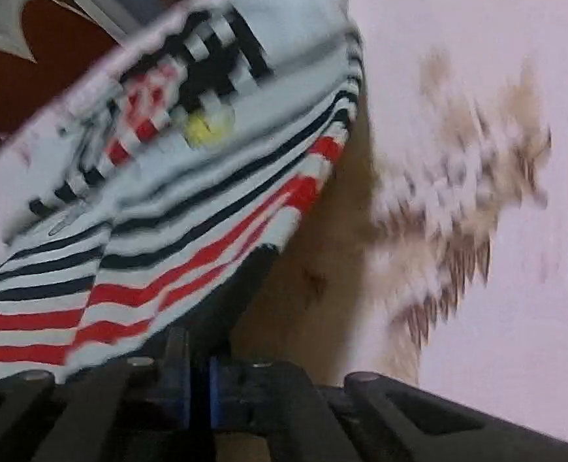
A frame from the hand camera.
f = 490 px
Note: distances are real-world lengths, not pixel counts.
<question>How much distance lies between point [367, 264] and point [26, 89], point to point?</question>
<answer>212.6 centimeters</answer>
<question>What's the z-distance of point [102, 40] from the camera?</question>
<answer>176.3 centimeters</answer>
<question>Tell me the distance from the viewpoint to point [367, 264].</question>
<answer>22.2 centimeters</answer>
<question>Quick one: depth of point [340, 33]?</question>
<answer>34.6 centimeters</answer>
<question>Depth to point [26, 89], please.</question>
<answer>187.8 centimeters</answer>
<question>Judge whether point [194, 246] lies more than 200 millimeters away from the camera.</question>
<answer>Yes</answer>
